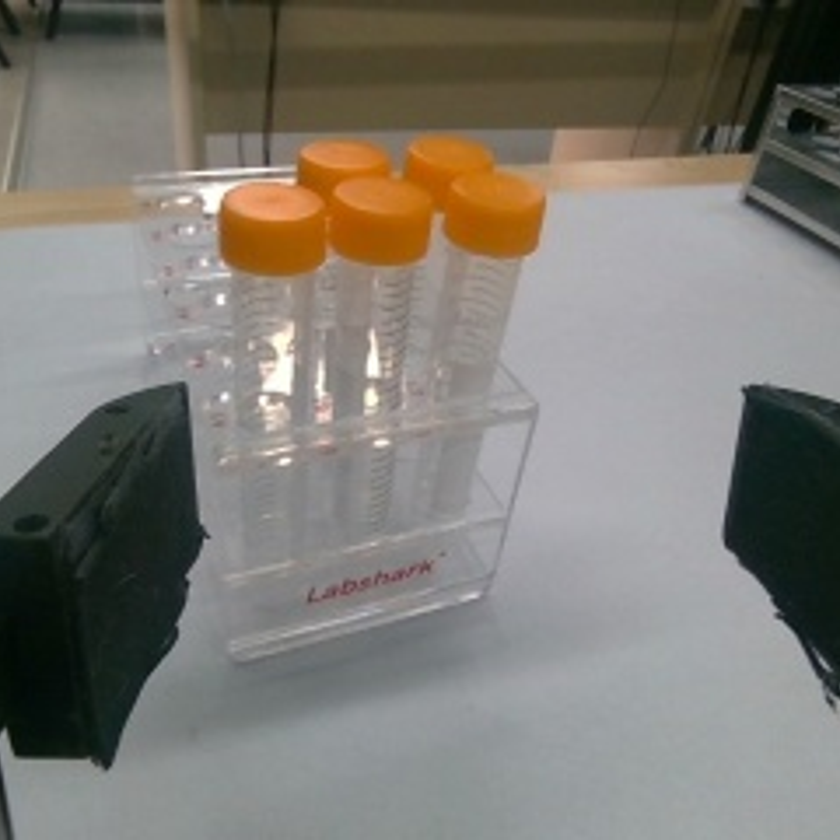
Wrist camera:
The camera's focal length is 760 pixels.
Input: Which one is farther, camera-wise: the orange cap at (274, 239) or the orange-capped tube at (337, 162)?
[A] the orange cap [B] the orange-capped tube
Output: B
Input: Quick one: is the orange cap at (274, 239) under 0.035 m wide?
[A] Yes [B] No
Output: A
